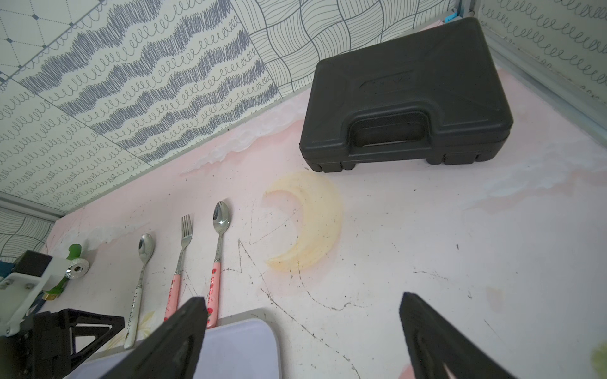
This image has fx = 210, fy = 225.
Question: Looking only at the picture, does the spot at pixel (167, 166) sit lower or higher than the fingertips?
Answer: higher

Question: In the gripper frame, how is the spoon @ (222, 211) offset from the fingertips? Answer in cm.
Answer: left by 13.9 cm, down by 11.4 cm and forward by 25.1 cm

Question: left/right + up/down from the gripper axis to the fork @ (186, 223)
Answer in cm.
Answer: left by 22.4 cm and down by 15.5 cm

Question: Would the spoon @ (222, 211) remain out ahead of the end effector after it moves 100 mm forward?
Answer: yes

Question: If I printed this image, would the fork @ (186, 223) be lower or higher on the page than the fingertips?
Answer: higher

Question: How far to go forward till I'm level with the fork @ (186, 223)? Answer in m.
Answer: approx. 0.274 m

